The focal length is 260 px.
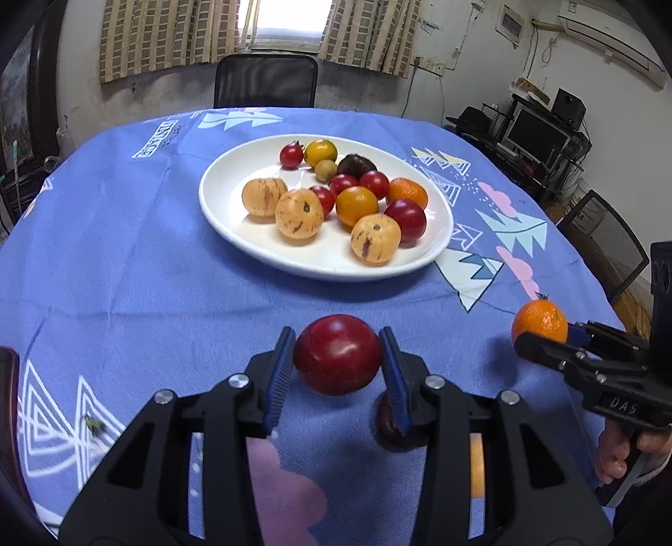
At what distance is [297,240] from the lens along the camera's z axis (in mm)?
216

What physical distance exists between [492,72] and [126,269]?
2005mm

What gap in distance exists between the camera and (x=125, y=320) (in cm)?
13.7

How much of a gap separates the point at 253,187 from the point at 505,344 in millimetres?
257

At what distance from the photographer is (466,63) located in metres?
1.068

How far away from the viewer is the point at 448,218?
0.784ft

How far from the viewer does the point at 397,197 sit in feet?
0.806

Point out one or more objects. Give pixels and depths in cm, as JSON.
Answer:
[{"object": "plate", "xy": [235, 235], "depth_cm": 16.6}, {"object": "red plum", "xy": [337, 360], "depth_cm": 10.0}]

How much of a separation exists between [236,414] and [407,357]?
0.066m

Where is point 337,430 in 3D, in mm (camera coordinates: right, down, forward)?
(1, 95, 128)

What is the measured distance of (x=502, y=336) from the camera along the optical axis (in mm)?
191

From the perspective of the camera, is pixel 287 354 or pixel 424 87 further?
pixel 424 87

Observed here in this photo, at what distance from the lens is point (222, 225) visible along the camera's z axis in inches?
6.71

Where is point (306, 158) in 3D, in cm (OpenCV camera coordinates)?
(-3.6, -13.1, 29.3)

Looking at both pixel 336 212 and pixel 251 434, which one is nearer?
pixel 251 434

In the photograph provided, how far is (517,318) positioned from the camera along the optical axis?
0.148 meters

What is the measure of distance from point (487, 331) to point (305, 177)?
0.254 meters
